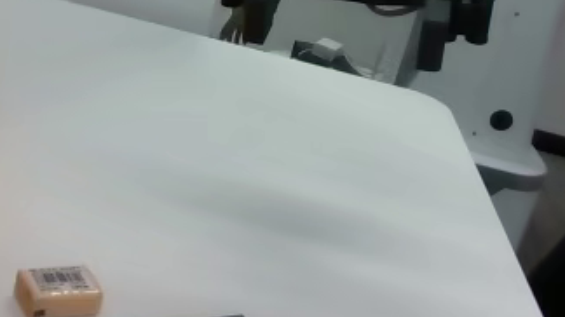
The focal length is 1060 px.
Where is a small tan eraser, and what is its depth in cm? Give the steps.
Location: (49, 291)
Edges: (16, 296), (100, 290)
Apparent size = sqrt((100 - 16)^2 + (296 - 290)^2) = 84 px
True size: about 3.5 cm
Depth = focal length * true size / apparent size = 1060 * 3.5 / 84 = 44.2 cm
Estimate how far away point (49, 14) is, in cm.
81.9
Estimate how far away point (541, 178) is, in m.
2.10
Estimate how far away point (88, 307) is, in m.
0.45
